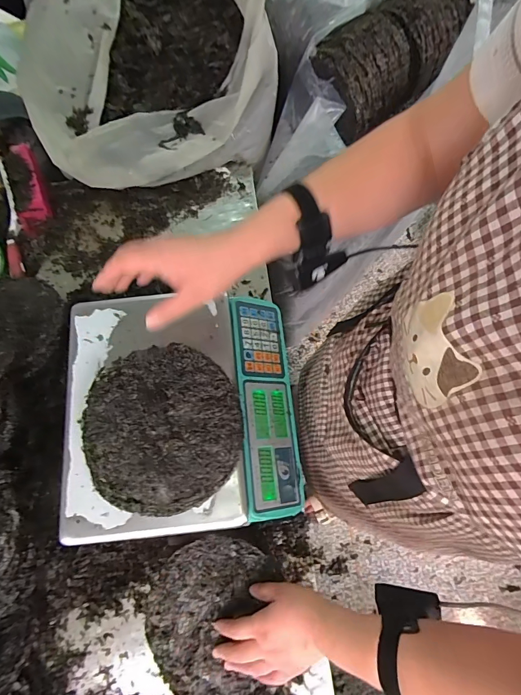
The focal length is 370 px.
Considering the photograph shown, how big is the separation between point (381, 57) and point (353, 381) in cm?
79.9

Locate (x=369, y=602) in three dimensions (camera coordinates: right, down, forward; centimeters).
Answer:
(32.8, 77.2, 109.3)

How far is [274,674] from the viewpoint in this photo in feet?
1.454

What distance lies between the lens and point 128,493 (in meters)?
0.431

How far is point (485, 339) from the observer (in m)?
0.187

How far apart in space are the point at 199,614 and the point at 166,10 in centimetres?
119.5

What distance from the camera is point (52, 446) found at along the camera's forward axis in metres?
0.641

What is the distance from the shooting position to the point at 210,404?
0.459 metres

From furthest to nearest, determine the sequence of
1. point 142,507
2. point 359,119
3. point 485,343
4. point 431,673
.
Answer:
point 359,119, point 142,507, point 431,673, point 485,343

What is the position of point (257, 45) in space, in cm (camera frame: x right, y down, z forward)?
(-0.6, -62.8, 77.6)

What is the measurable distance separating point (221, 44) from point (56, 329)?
0.754 m

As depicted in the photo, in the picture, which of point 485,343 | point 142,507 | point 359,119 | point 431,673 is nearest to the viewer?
point 485,343

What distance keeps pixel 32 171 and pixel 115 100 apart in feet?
0.787

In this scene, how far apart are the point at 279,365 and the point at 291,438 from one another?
11.3 centimetres

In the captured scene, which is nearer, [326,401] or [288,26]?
[326,401]

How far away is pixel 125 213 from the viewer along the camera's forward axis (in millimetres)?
821

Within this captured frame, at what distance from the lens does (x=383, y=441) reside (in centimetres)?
36.7

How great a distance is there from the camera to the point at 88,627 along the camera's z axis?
57.2 centimetres

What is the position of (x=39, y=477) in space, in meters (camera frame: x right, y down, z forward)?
(-0.373, 0.221, 0.610)

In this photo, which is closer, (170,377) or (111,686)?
(170,377)

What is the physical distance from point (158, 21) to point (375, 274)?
1.045 meters

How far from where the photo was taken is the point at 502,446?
7.18 inches

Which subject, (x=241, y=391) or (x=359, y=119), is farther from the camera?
(x=359, y=119)
